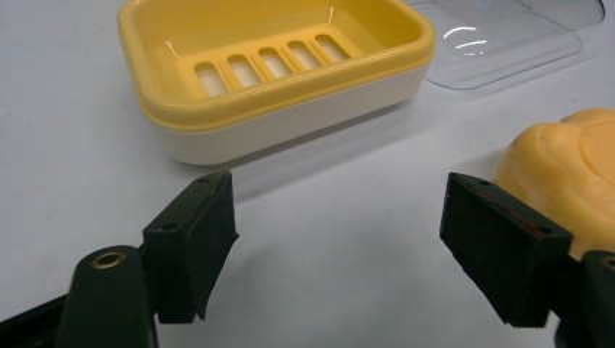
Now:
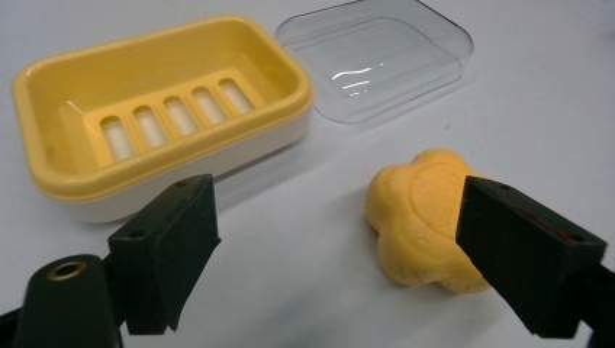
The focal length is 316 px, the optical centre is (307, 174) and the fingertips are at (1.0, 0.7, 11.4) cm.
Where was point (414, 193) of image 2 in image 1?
[587, 150]
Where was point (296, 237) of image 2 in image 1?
[414, 202]
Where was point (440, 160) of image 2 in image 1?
[609, 119]
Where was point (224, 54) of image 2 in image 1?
[321, 8]
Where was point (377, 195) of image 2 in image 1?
[532, 153]
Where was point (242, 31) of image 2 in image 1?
out of view
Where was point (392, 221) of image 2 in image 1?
[559, 183]
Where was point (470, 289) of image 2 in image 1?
out of view
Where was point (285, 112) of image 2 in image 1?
[399, 62]
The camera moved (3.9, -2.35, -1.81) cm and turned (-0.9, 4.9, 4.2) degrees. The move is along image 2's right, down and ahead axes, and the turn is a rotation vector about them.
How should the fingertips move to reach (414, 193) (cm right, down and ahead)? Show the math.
In image 1: (587, 150)
Lens distortion: small
Corrected for the turn = (587, 150) rotated by (0.9, -4.9, -4.2) degrees = (540, 129)
Parallax in x = 540 - 414 = 126 px
Pixels from centre = 540 - 307 = 233 px
Depth = (focal length * move right - pixels from centre * move ahead) / parallax = (316 * 3.9 - 233 * (-1.81)) / 126 = (1232.4 - (-421.73)) / 126 = 1654.13 / 126 = 13.1 cm
Right of the camera = (x - centre x) * depth / focal length = (414 - 307) * 13.1 / 316 = 4.4 cm
Down from the camera = (y - centre y) * depth / focal length = (193 - 174) * 13.1 / 316 = 0.8 cm
From the fingertips = (right, down, depth) - fingertips = (4.4, 0.8, 13.1) - (1.0, 0.7, 11.4) = (3.4, 0.1, 1.7) cm
Between the fingers? no
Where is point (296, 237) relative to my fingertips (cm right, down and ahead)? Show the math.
In image 1: (414, 202)
Lens distortion: small
Corrected for the turn = (414, 202) rotated by (0.9, -4.9, -4.2) degrees = (386, 190)
Parallax in x = 386 - 296 = 90 px
Pixels from centre = 386 - 307 = 79 px
Depth = (focal length * move right - pixels from centre * move ahead) / parallax = (316 * 3.9 - 79 * (-1.81)) / 90 = (1232.4 - (-142.99)) / 90 = 1375.39 / 90 = 15.3 cm
Right of the camera = (x - centre x) * depth / focal length = (296 - 307) * 15.3 / 316 = -0.5 cm
Down from the camera = (y - centre y) * depth / focal length = (237 - 174) * 15.3 / 316 = 3.1 cm
From the fingertips = (right, down, depth) - fingertips = (-0.5, 3.1, 15.3) - (1.0, 0.7, 11.4) = (-1.5, 2.4, 3.9) cm
Between the fingers? no
